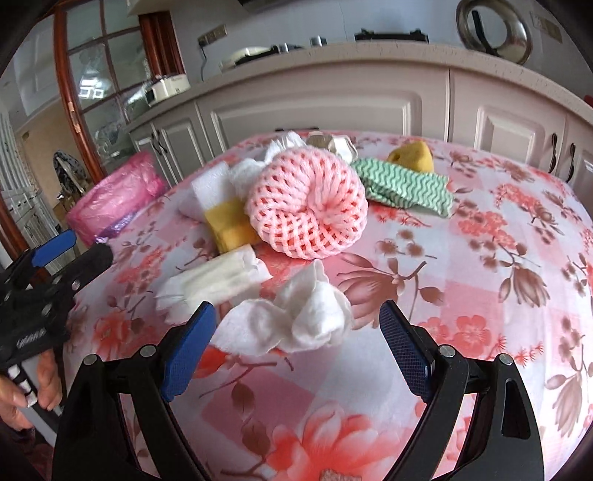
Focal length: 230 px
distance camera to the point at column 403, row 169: 20.3 cm
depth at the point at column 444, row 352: 6.5 cm
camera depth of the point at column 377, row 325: 13.8 cm
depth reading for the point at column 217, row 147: 71.7 cm
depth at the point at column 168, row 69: 106.4 cm
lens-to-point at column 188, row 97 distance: 57.4 cm
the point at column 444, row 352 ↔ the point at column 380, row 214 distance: 17.0 cm
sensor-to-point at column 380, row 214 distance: 21.8 cm
